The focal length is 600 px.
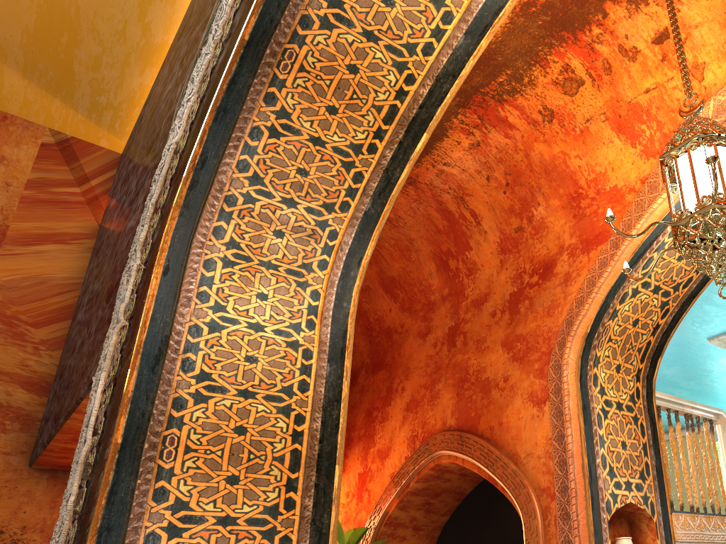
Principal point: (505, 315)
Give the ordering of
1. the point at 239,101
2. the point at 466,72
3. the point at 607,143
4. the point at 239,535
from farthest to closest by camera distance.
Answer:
1. the point at 607,143
2. the point at 466,72
3. the point at 239,101
4. the point at 239,535

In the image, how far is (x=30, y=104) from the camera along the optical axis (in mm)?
7362

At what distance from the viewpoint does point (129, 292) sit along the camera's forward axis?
3.01 m

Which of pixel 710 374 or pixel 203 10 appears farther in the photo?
pixel 710 374

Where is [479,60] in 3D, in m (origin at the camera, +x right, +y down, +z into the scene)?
(-0.26, -1.95, 4.62)

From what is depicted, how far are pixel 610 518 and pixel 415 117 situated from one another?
3656 mm

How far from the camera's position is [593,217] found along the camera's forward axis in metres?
5.40

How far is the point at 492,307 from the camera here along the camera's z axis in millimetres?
6212

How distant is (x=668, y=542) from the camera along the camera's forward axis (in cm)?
519

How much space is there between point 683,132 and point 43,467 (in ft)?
21.6

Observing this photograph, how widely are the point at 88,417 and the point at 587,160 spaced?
4.06 meters

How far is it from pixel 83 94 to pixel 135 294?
5418 millimetres

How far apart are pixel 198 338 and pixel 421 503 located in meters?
4.20

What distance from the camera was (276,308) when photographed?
3.50m

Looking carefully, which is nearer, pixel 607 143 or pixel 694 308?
pixel 607 143

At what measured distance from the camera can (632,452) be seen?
5.28m

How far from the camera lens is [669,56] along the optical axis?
459 cm

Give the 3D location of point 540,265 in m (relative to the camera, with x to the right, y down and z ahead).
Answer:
(0.30, -0.47, 5.80)

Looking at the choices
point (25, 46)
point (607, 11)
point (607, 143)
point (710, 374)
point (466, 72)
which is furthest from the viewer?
point (710, 374)

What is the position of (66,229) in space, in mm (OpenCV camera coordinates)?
(-5051, -974, 6884)

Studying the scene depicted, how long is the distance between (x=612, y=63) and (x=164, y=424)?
3978 mm

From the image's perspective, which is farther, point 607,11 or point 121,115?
point 121,115

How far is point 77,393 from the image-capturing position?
4.31m
